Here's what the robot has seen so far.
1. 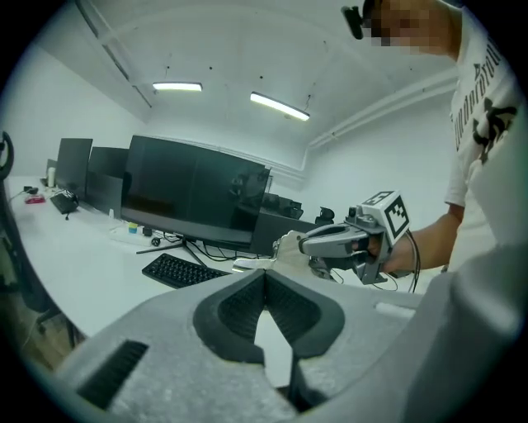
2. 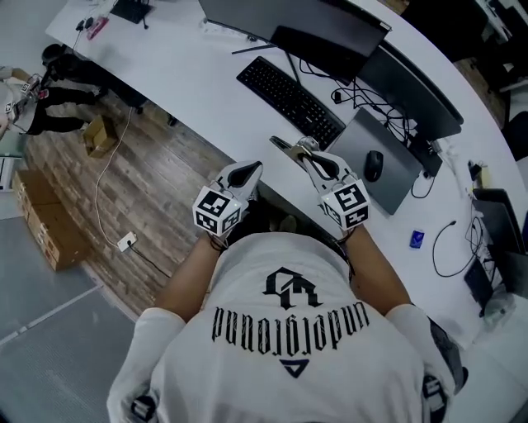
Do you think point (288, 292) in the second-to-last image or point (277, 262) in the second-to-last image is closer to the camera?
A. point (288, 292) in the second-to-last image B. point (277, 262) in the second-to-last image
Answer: A. point (288, 292) in the second-to-last image
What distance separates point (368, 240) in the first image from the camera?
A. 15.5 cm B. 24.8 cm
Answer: A. 15.5 cm
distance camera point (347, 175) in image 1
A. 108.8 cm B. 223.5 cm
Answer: B. 223.5 cm
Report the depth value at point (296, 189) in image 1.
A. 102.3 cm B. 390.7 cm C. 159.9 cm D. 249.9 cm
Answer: B. 390.7 cm
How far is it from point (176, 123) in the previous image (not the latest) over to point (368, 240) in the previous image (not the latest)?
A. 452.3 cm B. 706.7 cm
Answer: A. 452.3 cm
